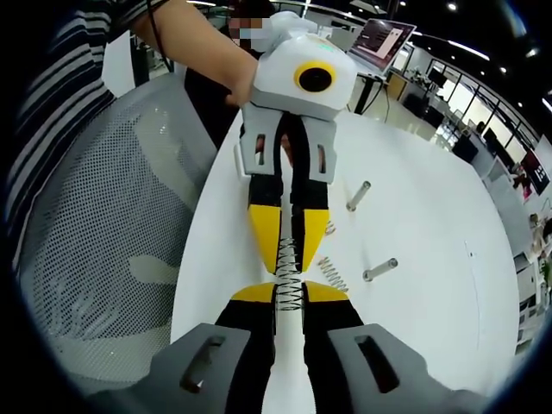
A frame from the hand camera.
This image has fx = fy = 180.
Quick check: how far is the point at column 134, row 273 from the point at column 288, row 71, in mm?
251 millimeters.

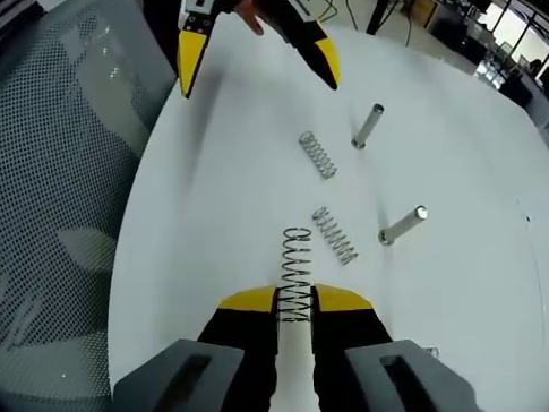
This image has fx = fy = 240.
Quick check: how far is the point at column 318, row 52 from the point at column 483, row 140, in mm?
393 millimeters.

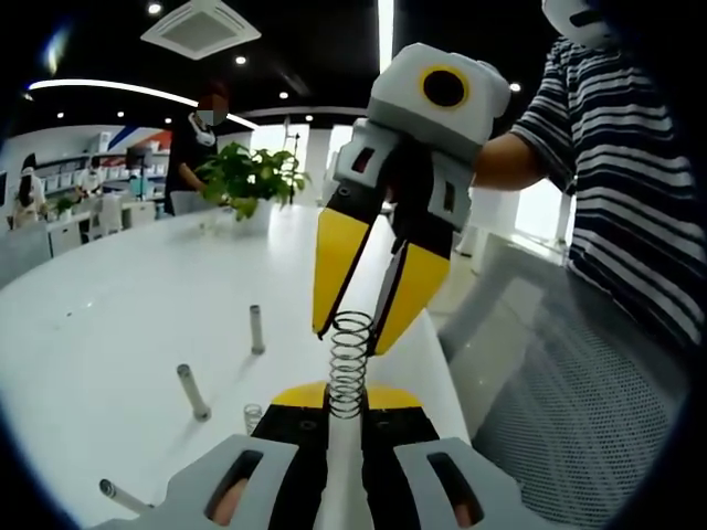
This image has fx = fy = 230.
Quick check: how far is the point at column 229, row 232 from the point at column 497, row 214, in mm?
4417 millimeters.

